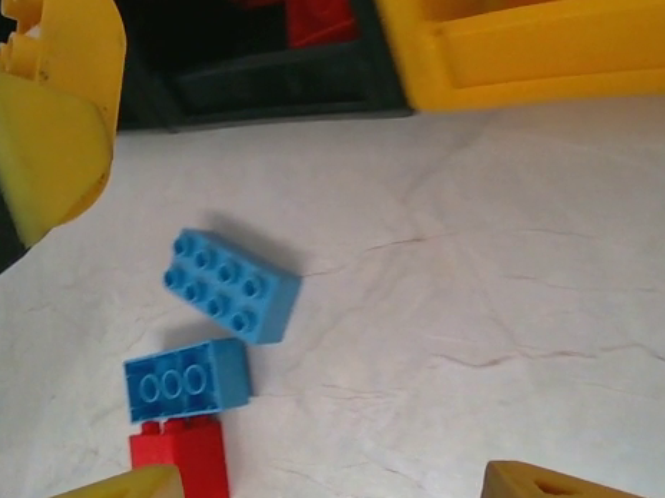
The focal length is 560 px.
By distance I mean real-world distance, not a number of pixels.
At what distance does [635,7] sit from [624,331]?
0.309 feet

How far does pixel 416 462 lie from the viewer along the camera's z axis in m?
0.213

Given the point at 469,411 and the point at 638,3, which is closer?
the point at 638,3

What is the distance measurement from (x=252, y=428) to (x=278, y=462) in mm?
21

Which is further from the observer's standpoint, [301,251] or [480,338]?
[301,251]

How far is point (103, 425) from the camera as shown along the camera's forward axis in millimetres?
321

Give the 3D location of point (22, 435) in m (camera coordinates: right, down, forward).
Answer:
(-0.211, 0.127, 0.369)

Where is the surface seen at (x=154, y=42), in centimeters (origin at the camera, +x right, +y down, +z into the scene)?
(-7.5, -8.6, 23.9)

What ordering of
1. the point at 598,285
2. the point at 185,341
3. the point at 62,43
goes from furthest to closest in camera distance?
the point at 185,341, the point at 598,285, the point at 62,43

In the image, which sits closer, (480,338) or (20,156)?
(20,156)

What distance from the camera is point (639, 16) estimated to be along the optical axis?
0.477 feet

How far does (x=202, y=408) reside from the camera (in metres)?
0.248

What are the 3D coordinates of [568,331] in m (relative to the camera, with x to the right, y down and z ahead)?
(0.079, 0.028, 0.188)

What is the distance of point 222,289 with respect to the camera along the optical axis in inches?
9.82

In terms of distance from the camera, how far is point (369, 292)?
23.0 centimetres

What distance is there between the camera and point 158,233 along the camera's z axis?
306 mm

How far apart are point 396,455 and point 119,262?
196 millimetres

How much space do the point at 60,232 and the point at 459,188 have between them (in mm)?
266

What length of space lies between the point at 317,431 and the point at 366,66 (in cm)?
14.9

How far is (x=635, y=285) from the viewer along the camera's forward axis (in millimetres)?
178

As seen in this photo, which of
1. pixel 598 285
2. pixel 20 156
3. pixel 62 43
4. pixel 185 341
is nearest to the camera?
pixel 20 156

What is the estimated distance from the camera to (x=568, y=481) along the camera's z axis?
0.080m

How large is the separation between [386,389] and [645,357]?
9.3 centimetres
